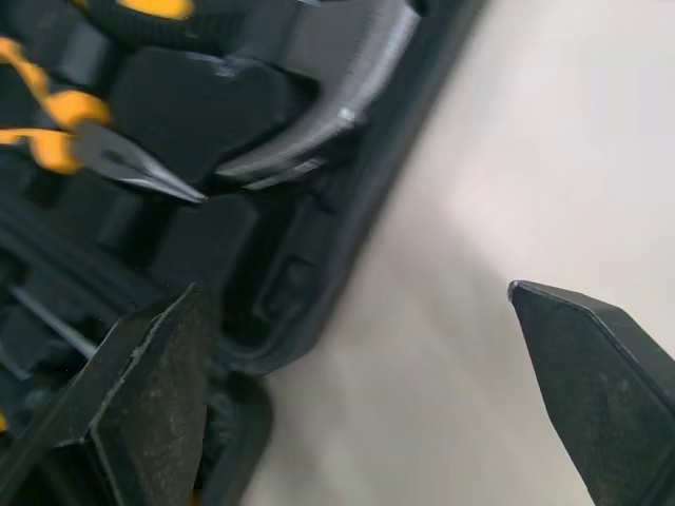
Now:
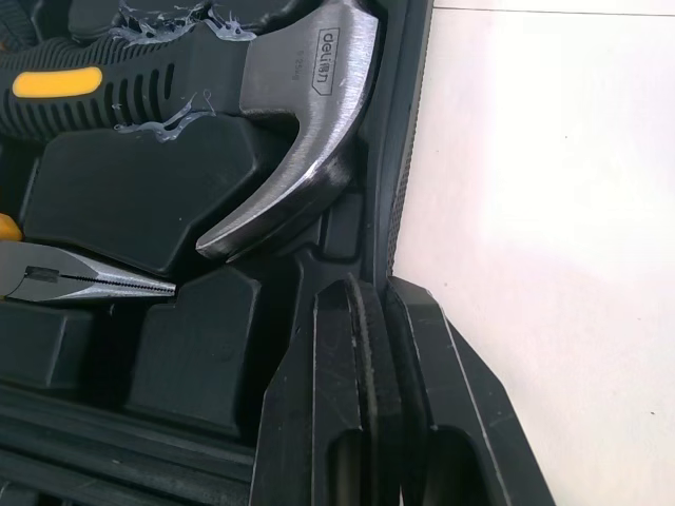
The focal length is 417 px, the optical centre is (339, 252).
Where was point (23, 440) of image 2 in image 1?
[77, 261]
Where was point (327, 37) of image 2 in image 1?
moved
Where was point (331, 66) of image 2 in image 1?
moved
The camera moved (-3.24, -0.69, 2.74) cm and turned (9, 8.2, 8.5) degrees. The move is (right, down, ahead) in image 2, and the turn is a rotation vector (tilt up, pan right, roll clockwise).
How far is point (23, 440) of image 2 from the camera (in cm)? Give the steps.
Same point in image 1: (77, 261)
Lens distortion: small
Without the rotation = (77, 261) rotated by (-9, -8.2, -8.5) degrees = (-13, 381)
Disparity in y = 381 - 440 = -59 px
Pixels from centre = 381 - 252 = 129 px
Depth = (focal length · move down - pixels from centre · move ahead) / disparity = (417 · (-0.69) - 129 · 2.74) / (-59) = (-287.73 - 353.46) / (-59) = -641.19 / (-59) = 10.9 cm
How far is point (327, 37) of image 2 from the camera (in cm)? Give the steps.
Same point in image 1: it moved, so can't triangulate
Estimated depth ≈ 9.8 cm
